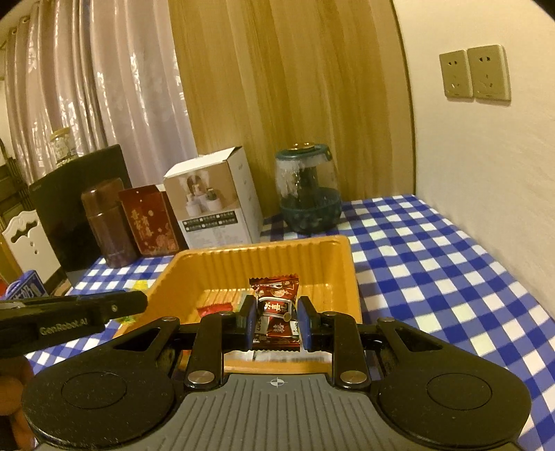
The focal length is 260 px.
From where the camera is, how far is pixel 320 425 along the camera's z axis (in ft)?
0.139

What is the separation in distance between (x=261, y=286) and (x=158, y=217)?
0.434m

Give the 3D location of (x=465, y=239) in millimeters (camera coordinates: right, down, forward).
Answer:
(343, -1, 383)

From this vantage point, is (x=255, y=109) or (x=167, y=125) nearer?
(x=255, y=109)

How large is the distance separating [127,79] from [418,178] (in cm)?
156.6

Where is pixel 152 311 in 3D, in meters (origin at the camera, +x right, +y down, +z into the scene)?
(-0.169, 0.096, 0.313)

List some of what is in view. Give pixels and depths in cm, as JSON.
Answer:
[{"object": "dark red candy", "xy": [275, 305], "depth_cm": 14.2}]

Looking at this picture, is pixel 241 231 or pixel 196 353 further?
pixel 241 231

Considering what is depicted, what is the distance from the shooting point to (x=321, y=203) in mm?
478

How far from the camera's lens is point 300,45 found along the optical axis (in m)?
0.438

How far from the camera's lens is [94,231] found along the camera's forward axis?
1.635 ft

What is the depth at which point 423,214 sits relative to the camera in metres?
0.499

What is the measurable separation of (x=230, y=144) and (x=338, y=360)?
54.8 centimetres

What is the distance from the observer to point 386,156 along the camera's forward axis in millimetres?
558

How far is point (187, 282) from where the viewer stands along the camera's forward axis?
398mm

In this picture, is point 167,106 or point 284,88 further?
point 167,106

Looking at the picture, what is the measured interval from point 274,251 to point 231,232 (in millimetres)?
137

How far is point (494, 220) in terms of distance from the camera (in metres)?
0.317
